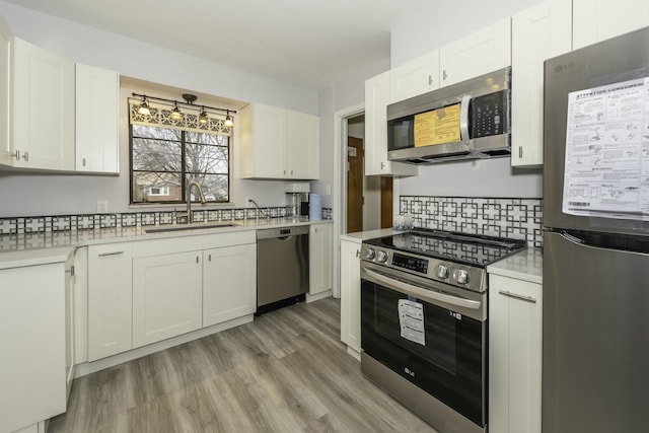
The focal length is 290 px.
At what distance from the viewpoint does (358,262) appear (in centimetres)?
212

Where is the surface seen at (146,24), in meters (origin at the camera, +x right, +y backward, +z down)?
(-1.43, -2.32, -1.54)

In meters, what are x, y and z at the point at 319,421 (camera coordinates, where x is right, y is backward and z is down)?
(-0.03, -1.61, 1.14)

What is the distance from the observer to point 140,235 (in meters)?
2.17

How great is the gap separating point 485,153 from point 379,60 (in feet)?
5.67

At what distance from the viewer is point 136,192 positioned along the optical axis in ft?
9.16

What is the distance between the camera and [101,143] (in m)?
2.25

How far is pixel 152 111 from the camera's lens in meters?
2.84

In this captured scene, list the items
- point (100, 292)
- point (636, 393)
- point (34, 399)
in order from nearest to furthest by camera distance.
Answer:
point (636, 393) < point (34, 399) < point (100, 292)

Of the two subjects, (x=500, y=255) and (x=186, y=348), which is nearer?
(x=500, y=255)

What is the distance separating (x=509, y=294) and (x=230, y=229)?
2174mm

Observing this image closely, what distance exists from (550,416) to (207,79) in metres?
3.51

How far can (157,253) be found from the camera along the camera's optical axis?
7.41 feet

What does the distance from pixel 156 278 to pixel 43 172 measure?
46.6 inches

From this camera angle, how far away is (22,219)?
2.23 m

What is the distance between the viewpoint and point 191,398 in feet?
5.87

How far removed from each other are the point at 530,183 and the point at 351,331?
1.59 meters

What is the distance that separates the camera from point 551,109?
109 centimetres

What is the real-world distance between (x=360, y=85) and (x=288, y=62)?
82cm

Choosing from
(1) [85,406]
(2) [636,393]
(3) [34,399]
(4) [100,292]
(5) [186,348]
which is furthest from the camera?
(5) [186,348]

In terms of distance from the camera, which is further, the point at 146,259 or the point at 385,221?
the point at 385,221

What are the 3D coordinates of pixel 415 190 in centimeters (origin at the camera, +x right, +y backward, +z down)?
(77, -246, -22)

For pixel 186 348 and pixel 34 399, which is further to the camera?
pixel 186 348
